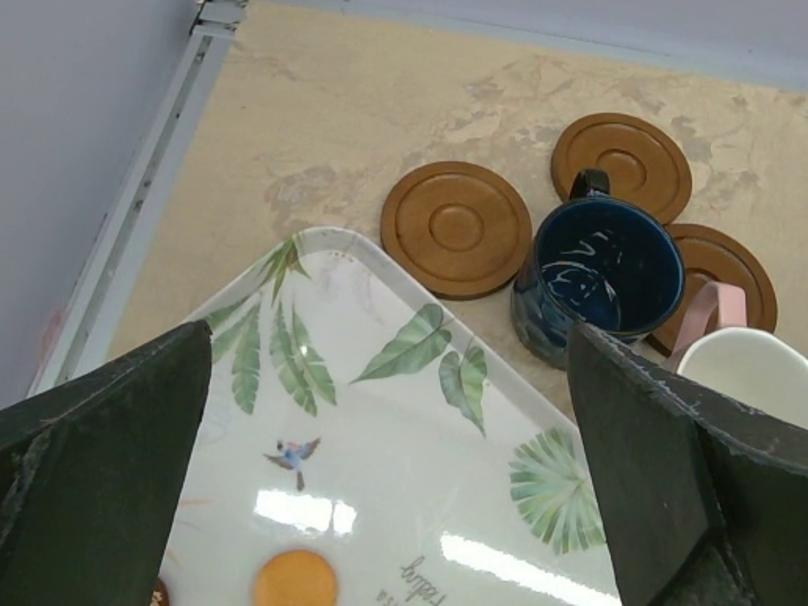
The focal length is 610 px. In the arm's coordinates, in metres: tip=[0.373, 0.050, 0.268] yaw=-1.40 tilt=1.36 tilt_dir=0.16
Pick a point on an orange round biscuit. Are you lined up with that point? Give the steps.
Orange round biscuit: pixel (296, 578)
Going straight down, the gripper lands at: (375, 480)
Offset right in the image ≈ -0.041 m
Offset up in the image ≈ -0.052 m
Image right, in the arm's axes = (cos(yaw), sin(yaw)) = (cos(-1.40), sin(-1.40)) = (0.170, -0.985)
Image up, in the arm's axes = (-sin(yaw), cos(yaw)) = (0.985, 0.170)
Move = offset right × image right + offset up × image up = -0.041 × (0.170, -0.985) + (-0.052) × (0.985, 0.170) = (-0.058, 0.032) m
New position = tip + move = (0.373, 0.050) + (-0.058, 0.032) = (0.315, 0.082) m
Distance to move = √((-0.058)² + 0.032²) = 0.066 m
Lined up (within 0.02 m)? 0.066 ≥ 0.02, so no
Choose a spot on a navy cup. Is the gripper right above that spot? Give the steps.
Navy cup: pixel (603, 265)
Going straight down, the gripper lands at: (375, 480)
Offset right in the image ≈ 0.146 m
Offset up in the image ≈ 0.130 m
Image right, in the arm's axes = (cos(yaw), sin(yaw)) = (cos(-1.40), sin(-1.40)) = (0.170, -0.985)
Image up, in the arm's axes = (-sin(yaw), cos(yaw)) = (0.985, 0.170)
Move = offset right × image right + offset up × image up = 0.146 × (0.170, -0.985) + 0.130 × (0.985, 0.170) = (0.153, -0.122) m
New position = tip + move = (0.373, 0.050) + (0.153, -0.122) = (0.526, -0.072) m
Distance to move = √(0.153² + (-0.122)²) = 0.196 m
Lined up (within 0.02 m)? 0.196 ≥ 0.02, so no
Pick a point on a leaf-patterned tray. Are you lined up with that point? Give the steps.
Leaf-patterned tray: pixel (370, 440)
Going straight down, the gripper lands at: (375, 480)
Offset right in the image ≈ -0.003 m
Offset up in the image ≈ 0.022 m
Image right, in the arm's axes = (cos(yaw), sin(yaw)) = (cos(-1.40), sin(-1.40)) = (0.170, -0.985)
Image up, in the arm's axes = (-sin(yaw), cos(yaw)) = (0.985, 0.170)
Move = offset right × image right + offset up × image up = -0.003 × (0.170, -0.985) + 0.022 × (0.985, 0.170) = (0.021, 0.007) m
New position = tip + move = (0.373, 0.050) + (0.021, 0.007) = (0.394, 0.057) m
Distance to move = √(0.021² + 0.007²) = 0.022 m
Lined up (within 0.02 m)? 0.022 ≥ 0.02, so no
